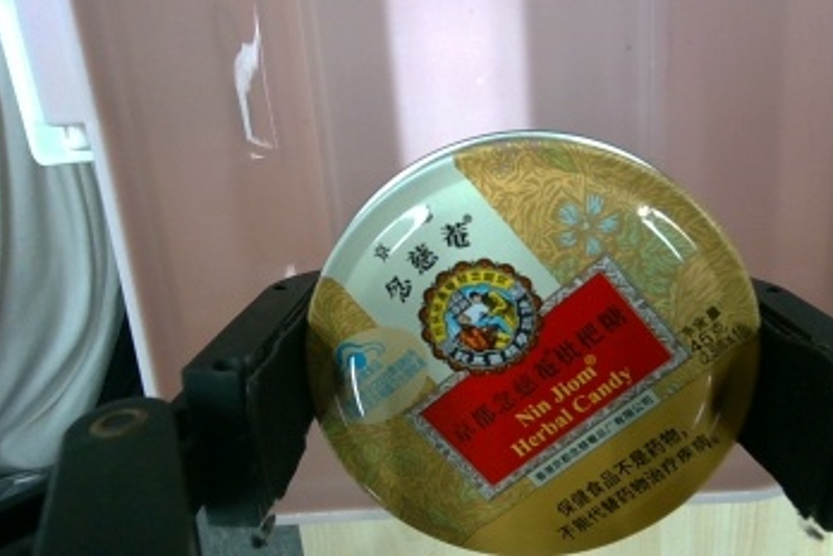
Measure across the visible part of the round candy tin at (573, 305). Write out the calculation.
Real span ≈ 6.1 cm
Edges: (378, 501), (685, 194)
Span in the image = √((685 - 378)² + (501 - 194)²) = 434 px
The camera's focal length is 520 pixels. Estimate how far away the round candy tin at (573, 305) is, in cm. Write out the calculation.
Depth = focal length · real span / span in the image = 520 · 6.1 / 434 = 7.3 cm
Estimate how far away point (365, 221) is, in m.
0.069
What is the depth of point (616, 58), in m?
0.213
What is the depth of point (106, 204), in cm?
23.2
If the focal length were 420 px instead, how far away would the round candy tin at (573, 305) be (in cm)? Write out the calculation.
Depth = focal length · real span / span in the image = 420 · 6.1 / 434 = 5.9 cm
